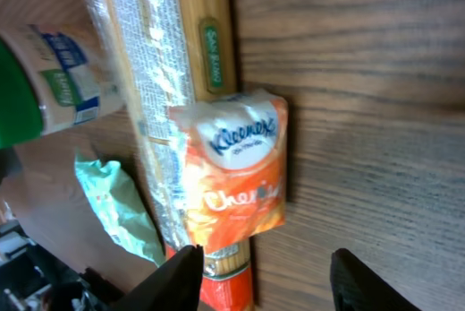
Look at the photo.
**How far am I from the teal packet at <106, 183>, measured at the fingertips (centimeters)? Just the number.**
20.5

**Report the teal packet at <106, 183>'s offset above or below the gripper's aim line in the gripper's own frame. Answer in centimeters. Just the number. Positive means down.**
5.3

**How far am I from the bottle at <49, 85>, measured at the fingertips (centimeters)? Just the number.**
16.3

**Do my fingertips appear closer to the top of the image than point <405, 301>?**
yes

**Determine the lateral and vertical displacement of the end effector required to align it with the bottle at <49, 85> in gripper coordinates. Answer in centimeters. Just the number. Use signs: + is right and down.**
-12.6, -3.9

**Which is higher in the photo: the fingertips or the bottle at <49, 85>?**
the bottle at <49, 85>

